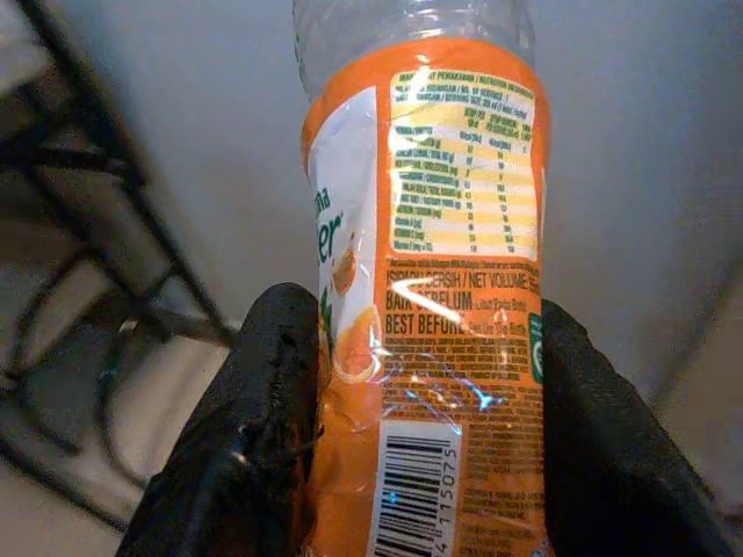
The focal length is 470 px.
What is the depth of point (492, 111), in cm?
7.1
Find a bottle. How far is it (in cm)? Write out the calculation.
Location: (426, 134)
Endpoints: (319, 278), (539, 278)
Span in the image = 539 - 319 = 220 px
Real span ≈ 3.2 cm
Depth = focal length * real span / span in the image = 470 * 3.2 / 220 = 6.8 cm
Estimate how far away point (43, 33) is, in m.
0.521
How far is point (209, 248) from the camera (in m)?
0.816
